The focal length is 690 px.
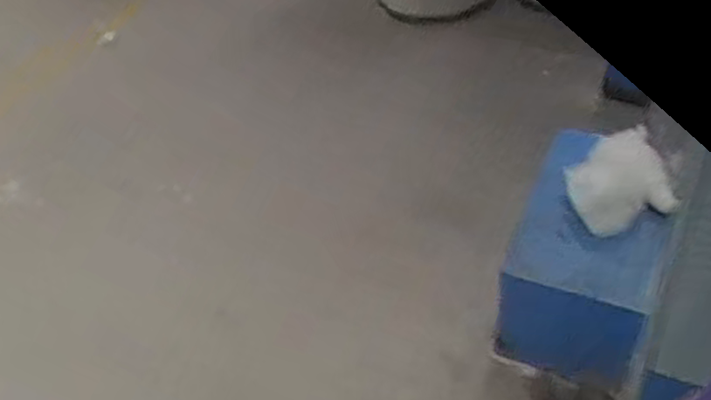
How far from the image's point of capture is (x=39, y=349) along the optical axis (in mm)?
1523

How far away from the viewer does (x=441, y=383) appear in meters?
1.788

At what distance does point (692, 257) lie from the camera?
1.127 meters

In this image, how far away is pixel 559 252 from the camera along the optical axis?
1575mm

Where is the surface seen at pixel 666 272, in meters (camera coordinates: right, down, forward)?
(0.518, 0.121, 1.148)

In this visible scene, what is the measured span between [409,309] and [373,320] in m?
0.103

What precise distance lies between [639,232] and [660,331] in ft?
0.999

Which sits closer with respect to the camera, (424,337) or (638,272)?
(638,272)

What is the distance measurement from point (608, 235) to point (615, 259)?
0.054m

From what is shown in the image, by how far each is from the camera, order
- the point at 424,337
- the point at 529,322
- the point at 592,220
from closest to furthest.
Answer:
the point at 592,220 → the point at 529,322 → the point at 424,337

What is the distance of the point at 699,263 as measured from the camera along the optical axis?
3.738 ft

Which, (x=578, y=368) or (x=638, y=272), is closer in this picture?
(x=638, y=272)

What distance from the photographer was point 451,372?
5.892 ft

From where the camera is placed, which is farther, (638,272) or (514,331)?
(514,331)

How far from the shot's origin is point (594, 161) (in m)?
1.433

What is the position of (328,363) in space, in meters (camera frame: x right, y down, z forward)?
(-0.072, 0.441, 1.857)

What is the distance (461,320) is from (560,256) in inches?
13.59

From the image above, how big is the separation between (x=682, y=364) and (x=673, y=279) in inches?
8.47

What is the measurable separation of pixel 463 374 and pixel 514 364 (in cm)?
16.7

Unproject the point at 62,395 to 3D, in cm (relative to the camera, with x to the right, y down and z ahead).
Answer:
(-63.7, 42.5, 150.1)

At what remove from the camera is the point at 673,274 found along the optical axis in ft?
3.718

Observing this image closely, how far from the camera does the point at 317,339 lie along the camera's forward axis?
186.2cm

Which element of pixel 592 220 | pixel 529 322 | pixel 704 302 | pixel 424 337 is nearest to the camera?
pixel 704 302
